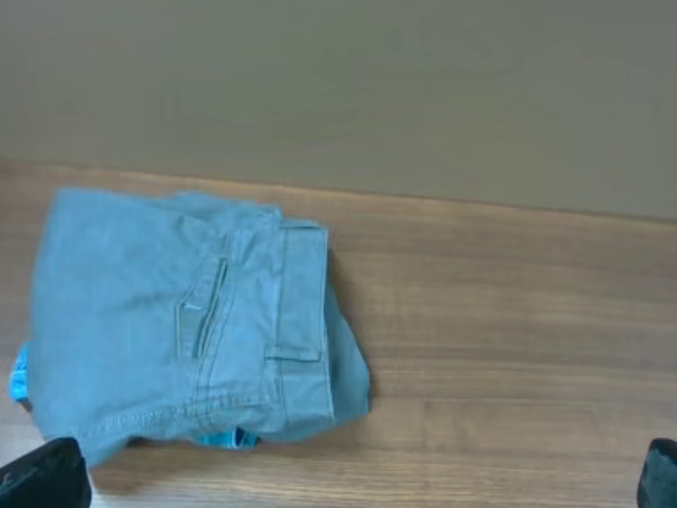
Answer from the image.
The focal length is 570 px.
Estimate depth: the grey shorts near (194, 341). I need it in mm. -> 463 mm
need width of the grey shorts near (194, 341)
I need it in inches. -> 9.8 in
